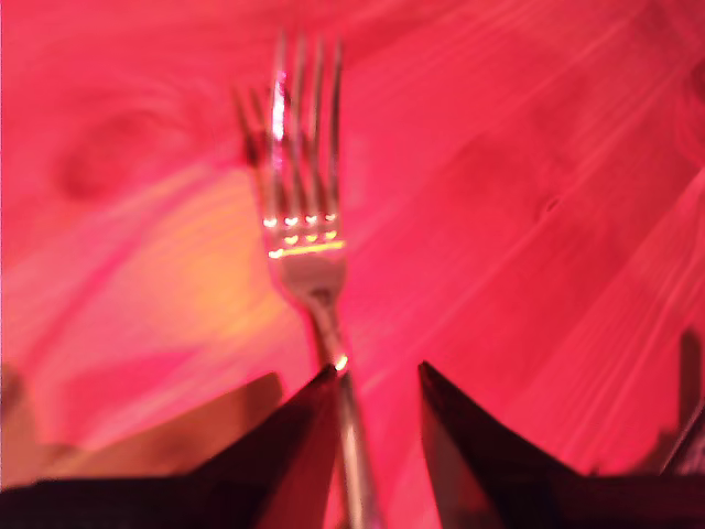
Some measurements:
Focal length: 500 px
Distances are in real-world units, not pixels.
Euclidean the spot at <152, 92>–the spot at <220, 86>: 21 millimetres.
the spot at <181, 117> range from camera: 155 millimetres.
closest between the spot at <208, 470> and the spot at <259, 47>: The spot at <208, 470>.
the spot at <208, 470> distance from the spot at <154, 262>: 85 millimetres.
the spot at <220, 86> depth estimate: 162 millimetres.
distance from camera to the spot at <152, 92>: 152 millimetres.
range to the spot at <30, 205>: 134 millimetres.
